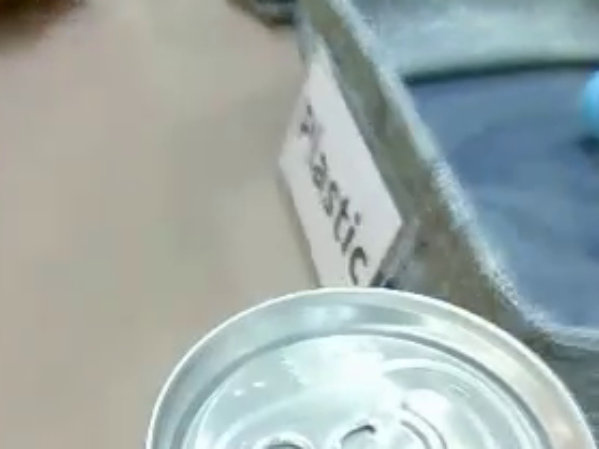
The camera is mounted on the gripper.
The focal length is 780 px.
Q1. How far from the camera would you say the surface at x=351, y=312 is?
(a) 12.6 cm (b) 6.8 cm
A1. a

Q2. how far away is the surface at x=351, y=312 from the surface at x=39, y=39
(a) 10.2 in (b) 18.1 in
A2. b

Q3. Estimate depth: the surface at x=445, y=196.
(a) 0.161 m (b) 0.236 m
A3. b

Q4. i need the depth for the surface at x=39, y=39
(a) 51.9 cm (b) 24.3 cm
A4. a

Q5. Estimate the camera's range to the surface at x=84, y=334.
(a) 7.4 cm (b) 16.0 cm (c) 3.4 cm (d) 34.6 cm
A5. d

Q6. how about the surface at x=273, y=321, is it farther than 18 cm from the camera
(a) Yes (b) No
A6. b

